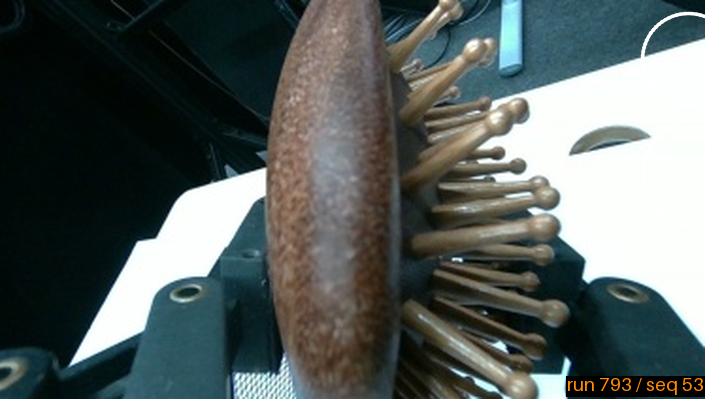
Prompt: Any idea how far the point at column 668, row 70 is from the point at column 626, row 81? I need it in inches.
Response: around 0.9in

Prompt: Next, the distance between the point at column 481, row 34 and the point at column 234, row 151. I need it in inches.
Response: around 39.1in

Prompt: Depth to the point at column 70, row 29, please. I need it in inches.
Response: around 44.2in

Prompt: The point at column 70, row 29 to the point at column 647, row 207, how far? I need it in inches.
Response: around 54.9in

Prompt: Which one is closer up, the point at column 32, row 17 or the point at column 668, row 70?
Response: the point at column 668, row 70

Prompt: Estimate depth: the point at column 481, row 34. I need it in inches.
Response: around 57.1in

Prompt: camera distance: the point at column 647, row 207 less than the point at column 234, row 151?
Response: yes

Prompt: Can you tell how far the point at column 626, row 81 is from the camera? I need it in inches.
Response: around 11.7in

